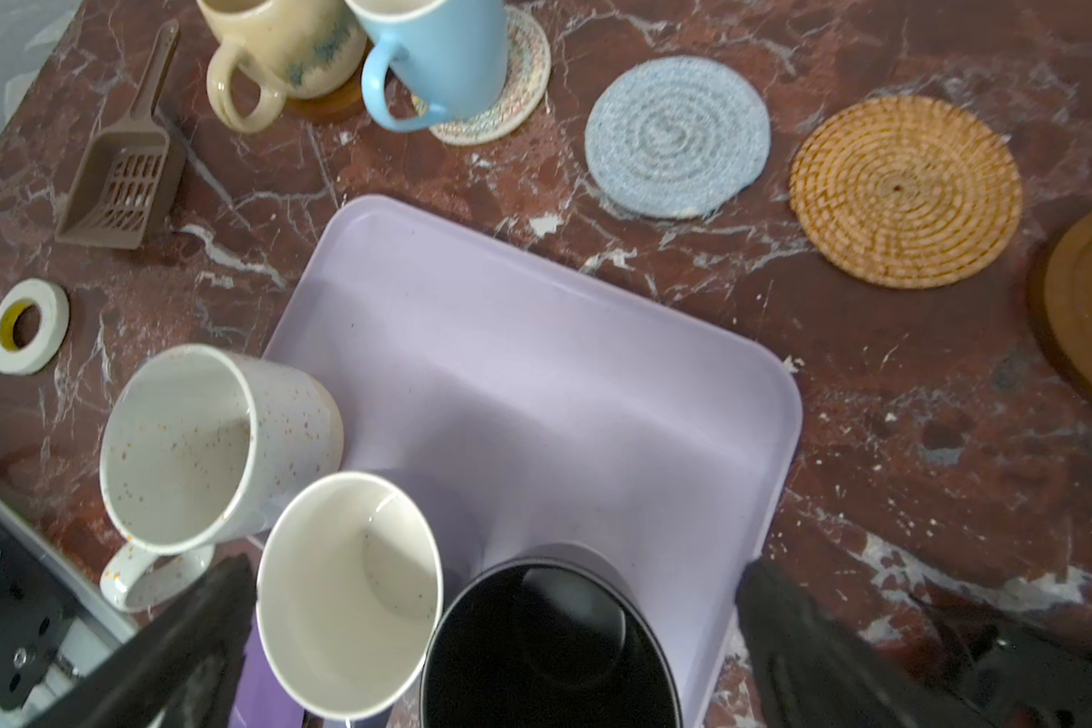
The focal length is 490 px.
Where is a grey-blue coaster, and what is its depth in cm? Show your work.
Location: (676, 134)
Edges: (585, 137), (769, 137)
Span in the image = 769 - 585 = 184 px
Real span: about 10.9 cm
Depth = focal length * real span / span in the image = 490 * 10.9 / 184 = 29.0 cm
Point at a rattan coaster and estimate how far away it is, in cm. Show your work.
Location: (903, 174)
Edges: (906, 96), (906, 288)
Span in the image = 288 - 96 = 192 px
Real span: about 10.6 cm
Depth = focal length * real span / span in the image = 490 * 10.6 / 192 = 27.1 cm
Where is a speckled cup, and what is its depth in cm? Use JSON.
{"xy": [225, 426], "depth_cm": 31.3}
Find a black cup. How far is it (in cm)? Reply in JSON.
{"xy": [547, 657], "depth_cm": 25.0}
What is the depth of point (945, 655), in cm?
20.8
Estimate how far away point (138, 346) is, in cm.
37.8
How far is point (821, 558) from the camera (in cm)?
24.2
